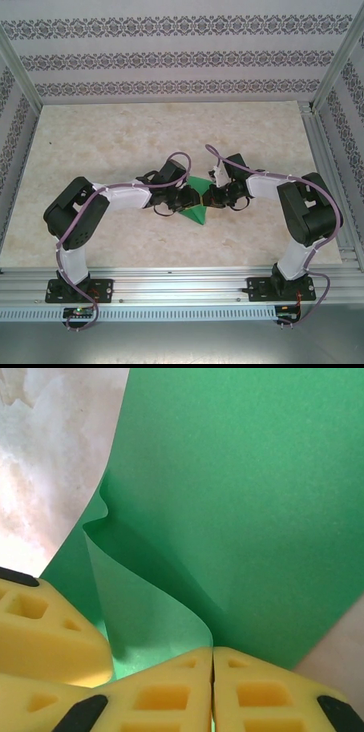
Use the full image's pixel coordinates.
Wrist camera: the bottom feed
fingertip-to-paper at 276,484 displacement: 1.5 cm right; 5.3 cm up; 0.5 cm forward.
